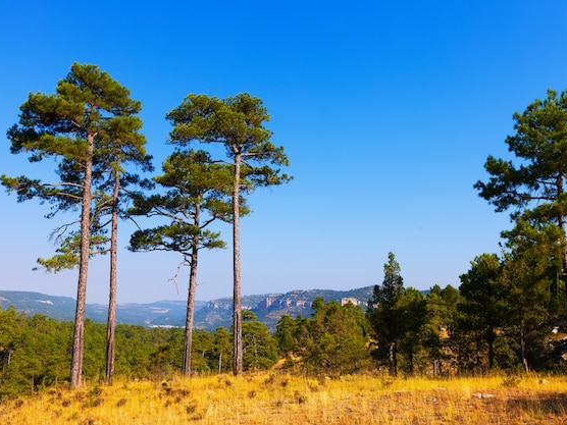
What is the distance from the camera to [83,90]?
15419 mm

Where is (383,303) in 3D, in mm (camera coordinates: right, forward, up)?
(7990, 28947, -7212)

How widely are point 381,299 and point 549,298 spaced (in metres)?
12.9

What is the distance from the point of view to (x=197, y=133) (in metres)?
16.1

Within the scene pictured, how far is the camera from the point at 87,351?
70.0 m

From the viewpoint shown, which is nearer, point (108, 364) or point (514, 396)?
point (514, 396)

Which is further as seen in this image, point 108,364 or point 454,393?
point 108,364

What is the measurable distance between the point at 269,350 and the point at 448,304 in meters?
30.1

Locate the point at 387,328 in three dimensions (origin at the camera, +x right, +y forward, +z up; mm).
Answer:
(8153, 28661, -9149)

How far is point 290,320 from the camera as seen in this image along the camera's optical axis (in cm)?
7786

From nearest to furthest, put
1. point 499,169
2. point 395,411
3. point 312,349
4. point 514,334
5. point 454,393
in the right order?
point 395,411
point 454,393
point 499,169
point 514,334
point 312,349

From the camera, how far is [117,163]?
16615 mm

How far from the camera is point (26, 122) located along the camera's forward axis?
14787 mm

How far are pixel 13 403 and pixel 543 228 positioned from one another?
19.2 meters

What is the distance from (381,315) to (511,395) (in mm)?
20095

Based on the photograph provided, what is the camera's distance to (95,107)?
15.7 metres

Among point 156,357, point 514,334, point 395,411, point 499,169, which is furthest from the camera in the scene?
point 156,357

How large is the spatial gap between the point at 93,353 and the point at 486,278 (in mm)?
68911

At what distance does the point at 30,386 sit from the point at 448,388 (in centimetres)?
5635

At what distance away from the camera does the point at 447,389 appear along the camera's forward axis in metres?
10.2

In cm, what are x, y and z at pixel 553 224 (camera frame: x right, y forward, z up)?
(990, 1321, -45)

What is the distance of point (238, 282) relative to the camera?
16353 millimetres

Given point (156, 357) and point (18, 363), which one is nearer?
point (18, 363)
